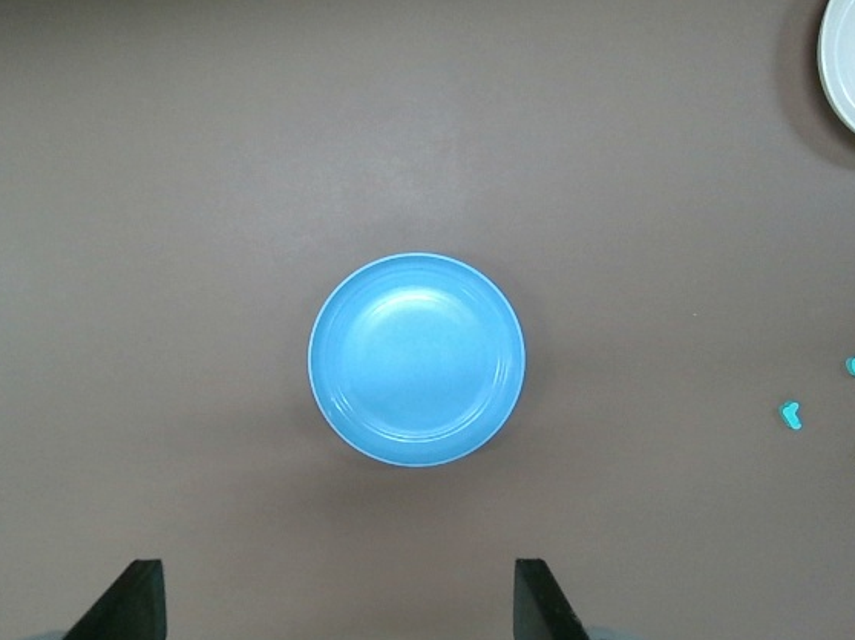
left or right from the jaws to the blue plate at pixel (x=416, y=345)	right
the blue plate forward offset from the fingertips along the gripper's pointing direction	40.0 centimetres
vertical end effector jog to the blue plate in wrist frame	up: 3.0 centimetres
